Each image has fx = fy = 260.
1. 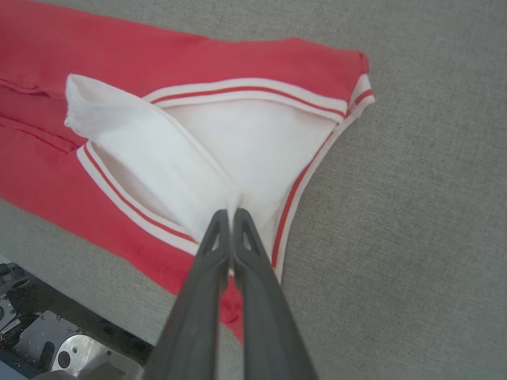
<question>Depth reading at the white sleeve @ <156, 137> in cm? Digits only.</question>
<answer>15.0</answer>
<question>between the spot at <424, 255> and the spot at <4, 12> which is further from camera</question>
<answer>spot at <4, 12></answer>
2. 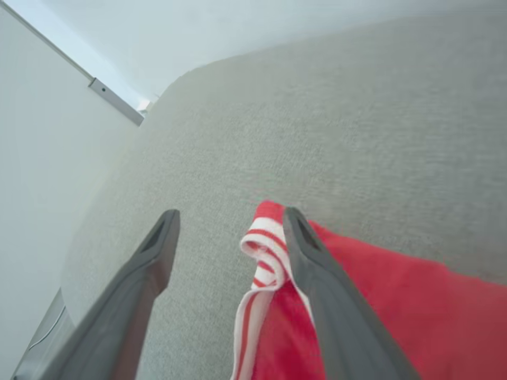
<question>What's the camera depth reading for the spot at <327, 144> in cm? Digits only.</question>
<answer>21.6</answer>
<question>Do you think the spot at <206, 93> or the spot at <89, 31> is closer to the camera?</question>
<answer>spot at <206, 93></answer>
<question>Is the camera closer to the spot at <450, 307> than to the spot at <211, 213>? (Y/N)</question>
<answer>Y</answer>
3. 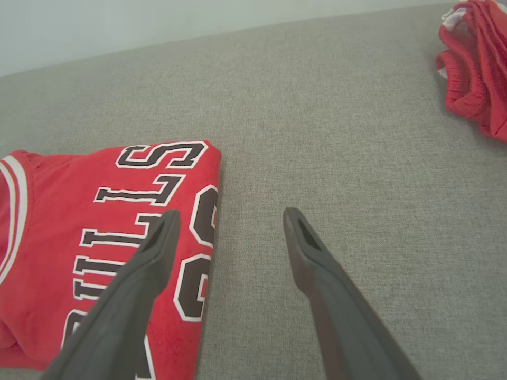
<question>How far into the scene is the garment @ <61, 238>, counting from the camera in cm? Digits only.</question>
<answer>17.7</answer>
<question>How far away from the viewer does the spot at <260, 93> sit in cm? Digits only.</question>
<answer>26.2</answer>
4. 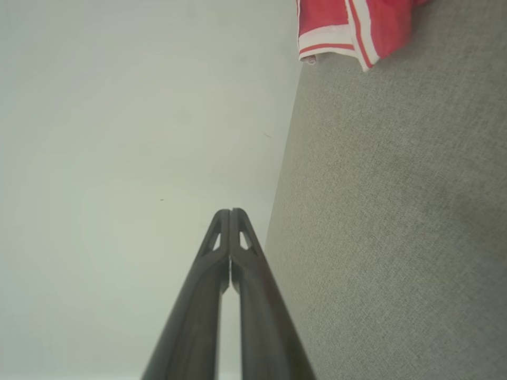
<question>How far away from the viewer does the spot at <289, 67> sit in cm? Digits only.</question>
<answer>53.2</answer>
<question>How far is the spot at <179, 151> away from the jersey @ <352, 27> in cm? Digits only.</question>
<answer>42.9</answer>
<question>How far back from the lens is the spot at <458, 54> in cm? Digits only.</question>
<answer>15.8</answer>
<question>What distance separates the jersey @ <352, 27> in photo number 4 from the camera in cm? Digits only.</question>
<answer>19.1</answer>
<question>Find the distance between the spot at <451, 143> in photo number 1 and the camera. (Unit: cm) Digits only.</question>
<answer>16.3</answer>
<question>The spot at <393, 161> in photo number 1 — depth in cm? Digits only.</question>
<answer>16.5</answer>
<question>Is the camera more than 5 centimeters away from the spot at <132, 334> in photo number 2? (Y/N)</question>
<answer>Y</answer>
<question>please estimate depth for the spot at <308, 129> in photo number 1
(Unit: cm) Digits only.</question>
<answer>15.5</answer>
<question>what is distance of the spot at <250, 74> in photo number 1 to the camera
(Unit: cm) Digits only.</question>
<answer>16.2</answer>
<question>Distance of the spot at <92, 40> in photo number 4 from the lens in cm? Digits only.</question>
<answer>44.8</answer>
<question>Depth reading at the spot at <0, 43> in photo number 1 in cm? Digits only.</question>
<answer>19.9</answer>
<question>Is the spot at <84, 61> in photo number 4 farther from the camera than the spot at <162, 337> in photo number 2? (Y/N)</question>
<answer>Y</answer>
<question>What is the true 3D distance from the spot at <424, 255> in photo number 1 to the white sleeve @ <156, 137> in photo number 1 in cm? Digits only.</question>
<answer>17.4</answer>
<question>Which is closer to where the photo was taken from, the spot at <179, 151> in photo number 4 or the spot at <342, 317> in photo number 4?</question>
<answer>spot at <342, 317> in photo number 4</answer>
